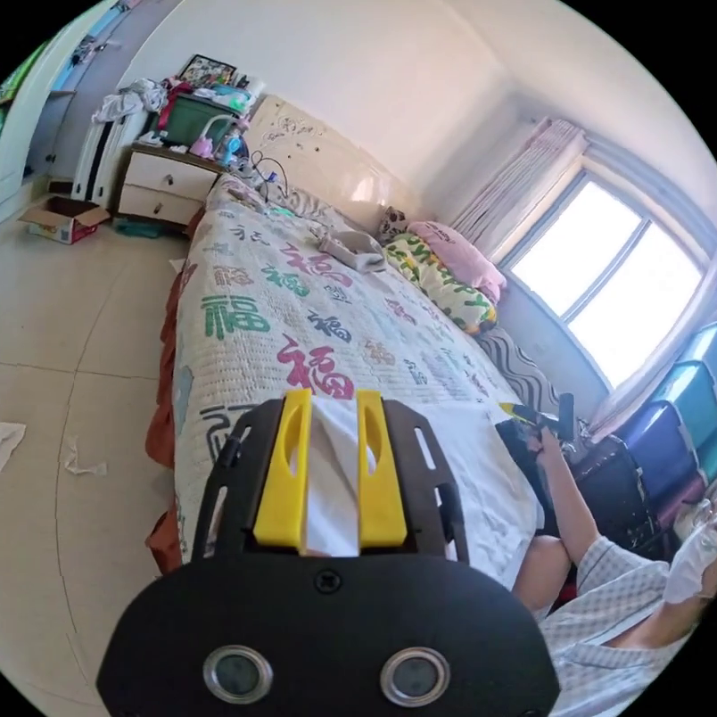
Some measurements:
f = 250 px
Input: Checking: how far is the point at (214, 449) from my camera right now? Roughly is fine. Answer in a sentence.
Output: From where the picture was taken, the point at (214, 449) is about 8 in away.
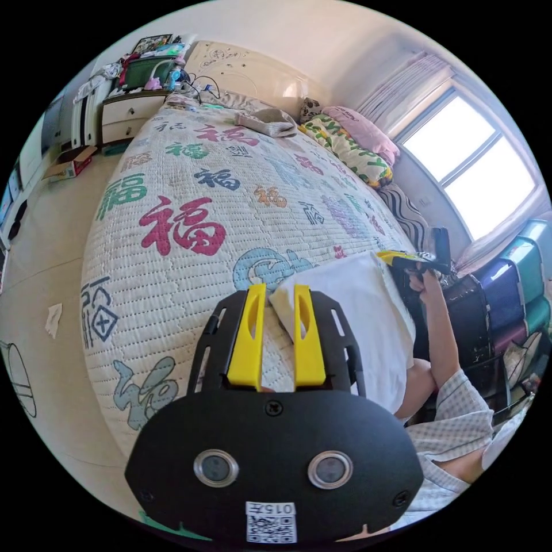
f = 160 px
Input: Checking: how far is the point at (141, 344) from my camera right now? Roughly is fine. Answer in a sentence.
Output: From where the picture was taken, the point at (141, 344) is about 5 in away.
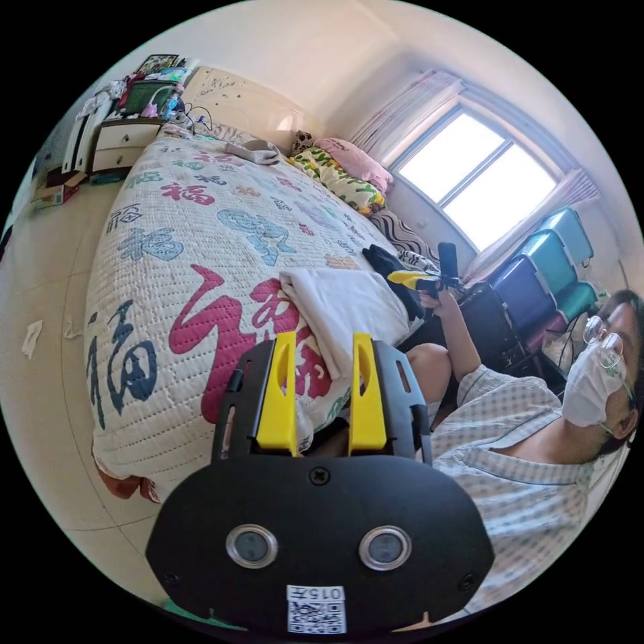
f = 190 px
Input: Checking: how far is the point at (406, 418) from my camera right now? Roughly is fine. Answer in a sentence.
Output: From where the picture was taken, the point at (406, 418) is about 3 in away.
